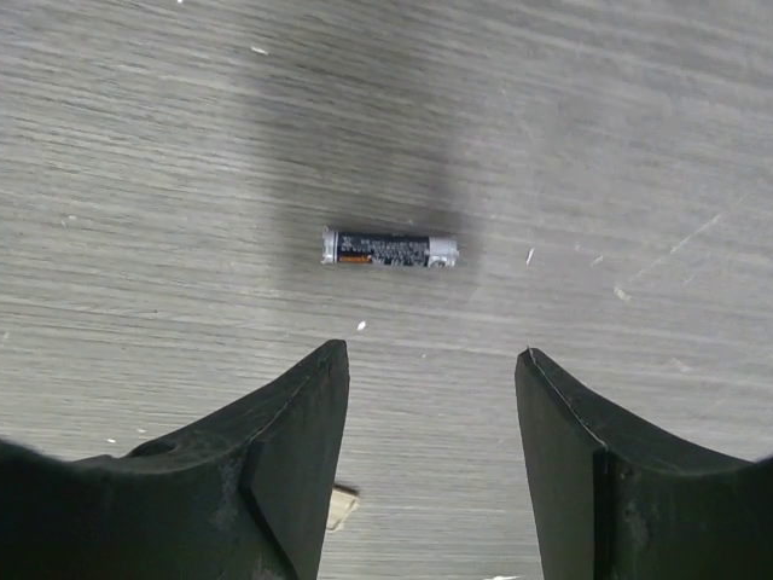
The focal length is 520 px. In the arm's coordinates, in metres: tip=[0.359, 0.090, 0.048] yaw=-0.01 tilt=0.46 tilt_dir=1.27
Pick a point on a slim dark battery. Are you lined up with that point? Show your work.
Slim dark battery: pixel (350, 248)
Spot straight below the gripper: (418, 295)
Offset right in the picture ≈ -0.021 m
Offset up in the picture ≈ 0.023 m
Picture right, in the arm's axes = (cos(yaw), sin(yaw)) = (cos(-0.01), sin(-0.01)) = (1.000, -0.010)
Picture up, in the arm's axes = (-sin(yaw), cos(yaw)) = (0.010, 1.000)
Move = offset right × picture right + offset up × picture up = -0.021 × (1.000, -0.010) + 0.023 × (0.010, 1.000) = (-0.021, 0.023) m
Goal = tip + move = (0.359, 0.090) + (-0.021, 0.023) = (0.338, 0.113) m
Distance to move = √((-0.021)² + 0.023²) = 0.031 m
Lined up (within 0.02 m)? 0.031 ≥ 0.02, so no
